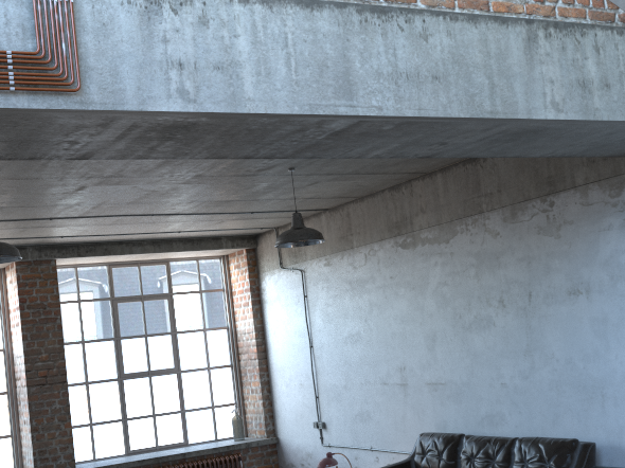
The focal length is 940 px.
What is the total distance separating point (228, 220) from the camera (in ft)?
40.7

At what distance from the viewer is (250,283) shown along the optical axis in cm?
1419

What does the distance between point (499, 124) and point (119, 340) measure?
901 centimetres

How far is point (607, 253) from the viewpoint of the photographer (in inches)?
328

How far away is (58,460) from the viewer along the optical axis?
1237 centimetres

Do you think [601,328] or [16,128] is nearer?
[16,128]

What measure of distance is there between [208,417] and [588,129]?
30.1 ft

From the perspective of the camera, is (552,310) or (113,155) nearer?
(113,155)

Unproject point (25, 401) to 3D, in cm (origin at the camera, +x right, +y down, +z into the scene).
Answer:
(-384, 225, 1241)

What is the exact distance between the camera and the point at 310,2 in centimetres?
536

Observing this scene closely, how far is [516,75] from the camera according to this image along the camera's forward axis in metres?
6.05

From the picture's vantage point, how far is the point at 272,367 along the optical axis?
45.9 feet

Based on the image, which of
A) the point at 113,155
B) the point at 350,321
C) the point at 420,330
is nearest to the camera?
the point at 113,155

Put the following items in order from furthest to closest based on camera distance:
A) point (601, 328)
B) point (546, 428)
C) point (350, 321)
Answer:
point (350, 321)
point (546, 428)
point (601, 328)

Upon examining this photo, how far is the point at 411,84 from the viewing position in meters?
5.63

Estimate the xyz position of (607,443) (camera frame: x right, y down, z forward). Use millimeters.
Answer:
(2635, 1871, 8383)

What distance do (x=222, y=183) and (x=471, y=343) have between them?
123 inches

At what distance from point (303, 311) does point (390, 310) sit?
6.99ft

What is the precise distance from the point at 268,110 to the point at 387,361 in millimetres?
6708

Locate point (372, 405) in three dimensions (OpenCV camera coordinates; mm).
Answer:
(747, 2137, 11665)

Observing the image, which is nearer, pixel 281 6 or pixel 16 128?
pixel 16 128

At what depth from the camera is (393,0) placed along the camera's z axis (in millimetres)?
5793

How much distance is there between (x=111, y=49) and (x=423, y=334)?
671cm
